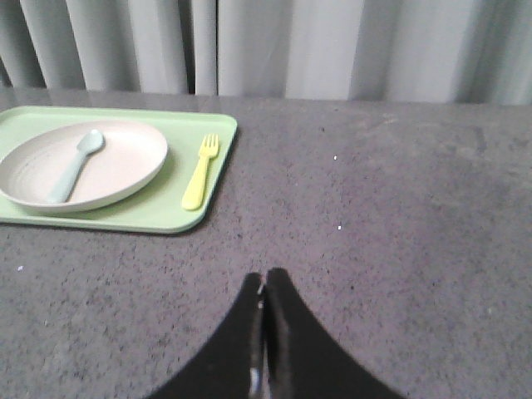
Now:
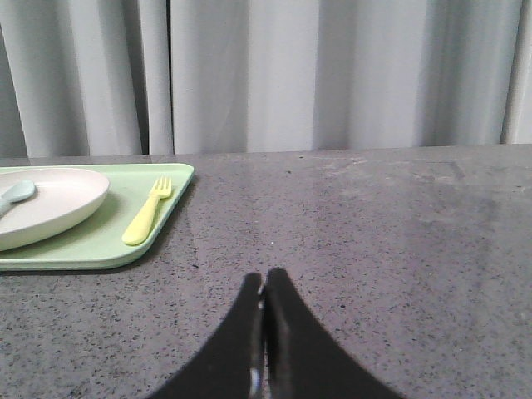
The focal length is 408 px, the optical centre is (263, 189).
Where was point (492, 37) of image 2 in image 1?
out of view
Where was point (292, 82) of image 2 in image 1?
[335, 32]
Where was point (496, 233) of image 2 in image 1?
[494, 224]
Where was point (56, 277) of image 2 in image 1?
[134, 237]
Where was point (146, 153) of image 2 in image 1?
[192, 91]
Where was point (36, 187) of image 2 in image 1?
[103, 137]
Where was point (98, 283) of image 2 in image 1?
[167, 245]
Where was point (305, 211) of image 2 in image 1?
[333, 182]
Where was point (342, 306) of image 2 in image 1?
[352, 287]
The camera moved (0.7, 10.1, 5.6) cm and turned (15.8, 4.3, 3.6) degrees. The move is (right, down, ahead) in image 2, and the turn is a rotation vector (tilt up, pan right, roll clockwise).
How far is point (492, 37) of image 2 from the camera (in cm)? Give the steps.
Match in image 1: out of view, so can't triangulate
Depth ≈ 60.7 cm
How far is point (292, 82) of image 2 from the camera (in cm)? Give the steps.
Match in image 1: (335, 32)
Lens distortion: small
Corrected for the turn = (335, 32) rotated by (-15.8, -4.3, -3.6) degrees = (294, 149)
Parallax in y = 149 − 82 = 67 px
Pixels from centre = 149 − 189 = -40 px
Depth = (focal length × move down − pixels from centre × move ahead) ÷ parallax = (408 × 10.1 − (-40) × 5.6) ÷ 67 = (4120.8 − (-224)) ÷ 67 = 4344.8 ÷ 67 = 64.8 cm
